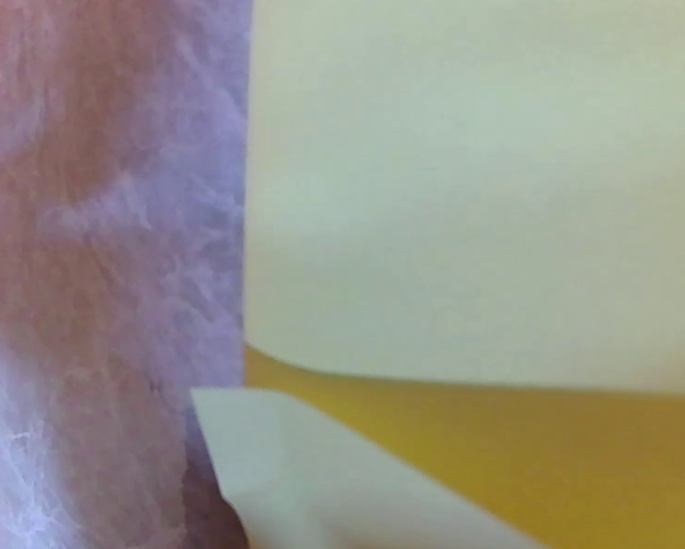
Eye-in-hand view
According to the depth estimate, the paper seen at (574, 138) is 58 millimetres from the camera.
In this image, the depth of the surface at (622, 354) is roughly 56 millimetres.
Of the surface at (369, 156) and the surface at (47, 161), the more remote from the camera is the surface at (47, 161).
